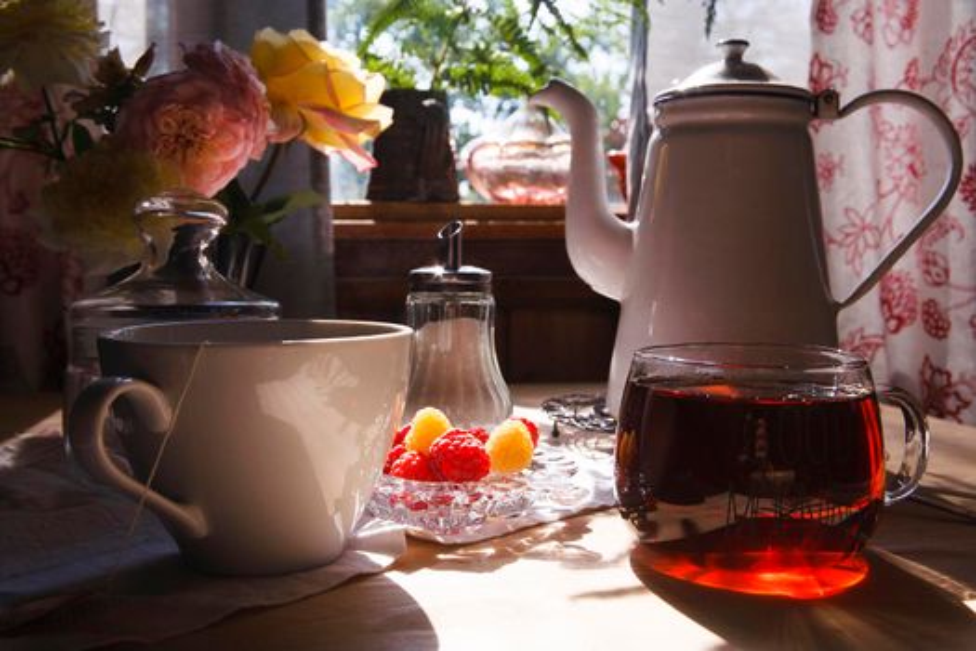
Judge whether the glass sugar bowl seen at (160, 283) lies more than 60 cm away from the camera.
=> Yes.
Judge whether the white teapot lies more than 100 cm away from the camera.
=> No.
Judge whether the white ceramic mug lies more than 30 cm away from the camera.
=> Yes.
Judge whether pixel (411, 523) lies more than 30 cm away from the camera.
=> Yes.
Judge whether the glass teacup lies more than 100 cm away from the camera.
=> No.
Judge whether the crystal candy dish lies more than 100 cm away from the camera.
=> No.
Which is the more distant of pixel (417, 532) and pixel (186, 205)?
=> Pixel (186, 205).
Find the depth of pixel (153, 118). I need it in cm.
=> Approximately 77.6 cm.
